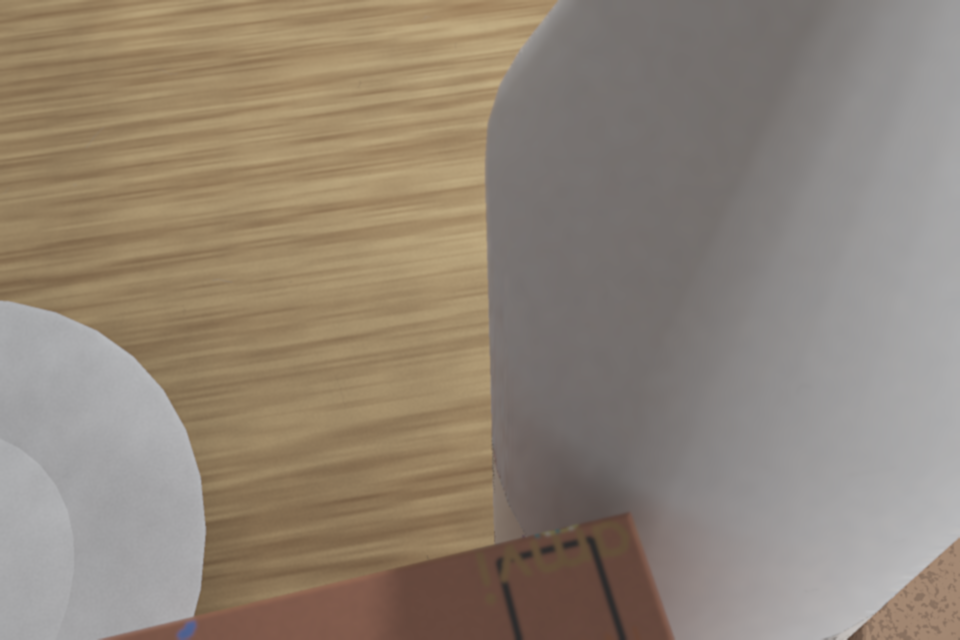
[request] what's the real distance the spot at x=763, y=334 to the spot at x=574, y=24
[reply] 4.2 cm
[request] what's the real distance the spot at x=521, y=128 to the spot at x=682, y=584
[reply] 7.3 cm
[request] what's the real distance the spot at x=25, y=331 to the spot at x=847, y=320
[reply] 35.0 cm
